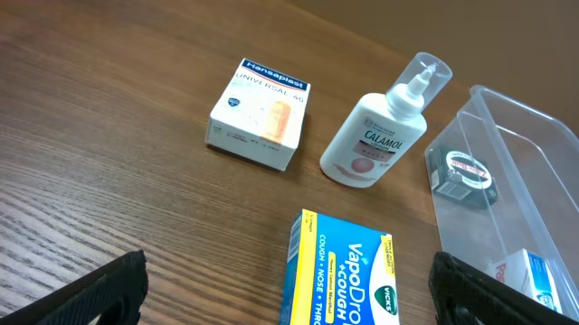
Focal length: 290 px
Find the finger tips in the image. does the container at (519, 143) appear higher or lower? higher
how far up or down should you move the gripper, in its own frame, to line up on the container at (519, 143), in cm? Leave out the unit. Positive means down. 6.2
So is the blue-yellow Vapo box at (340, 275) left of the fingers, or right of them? right
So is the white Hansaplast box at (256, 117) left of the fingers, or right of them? left
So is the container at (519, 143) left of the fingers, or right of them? right
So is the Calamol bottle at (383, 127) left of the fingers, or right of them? right
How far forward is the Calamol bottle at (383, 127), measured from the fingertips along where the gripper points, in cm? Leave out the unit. 15.7
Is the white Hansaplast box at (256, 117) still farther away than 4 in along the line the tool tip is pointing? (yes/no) yes
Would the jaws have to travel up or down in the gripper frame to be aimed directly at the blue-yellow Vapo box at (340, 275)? down
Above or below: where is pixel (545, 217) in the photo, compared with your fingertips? above
